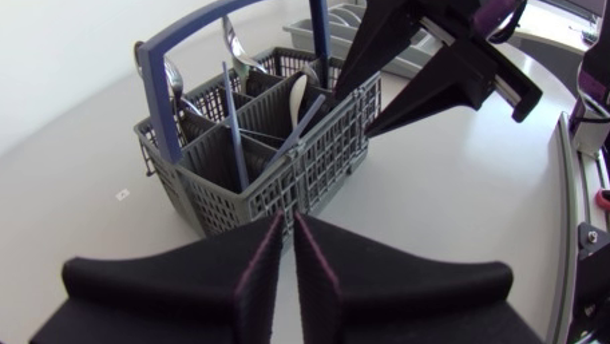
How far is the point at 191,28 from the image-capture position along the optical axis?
175 millimetres

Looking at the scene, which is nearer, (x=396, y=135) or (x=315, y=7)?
(x=315, y=7)

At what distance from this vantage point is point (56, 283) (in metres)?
0.244

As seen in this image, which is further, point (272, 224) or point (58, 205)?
point (58, 205)

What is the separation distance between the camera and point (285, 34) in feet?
2.451

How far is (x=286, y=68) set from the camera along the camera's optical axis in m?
0.379

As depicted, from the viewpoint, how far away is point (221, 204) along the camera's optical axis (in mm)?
204

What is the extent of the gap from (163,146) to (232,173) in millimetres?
78

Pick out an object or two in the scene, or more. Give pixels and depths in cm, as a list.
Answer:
- basket (274, 169): 20.7 cm

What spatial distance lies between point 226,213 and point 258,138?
0.285 feet

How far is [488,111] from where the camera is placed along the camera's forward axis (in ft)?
1.493

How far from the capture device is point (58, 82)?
0.486m

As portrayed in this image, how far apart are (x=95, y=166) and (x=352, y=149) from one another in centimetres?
38.0

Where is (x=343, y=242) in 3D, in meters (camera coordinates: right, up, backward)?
(0.009, -0.017, -0.071)

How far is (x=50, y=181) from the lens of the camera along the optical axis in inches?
14.29

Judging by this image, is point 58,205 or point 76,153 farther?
point 76,153

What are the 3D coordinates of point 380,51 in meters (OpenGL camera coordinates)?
(0.053, 0.082, -0.193)

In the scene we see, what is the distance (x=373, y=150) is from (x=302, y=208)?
17.5 cm
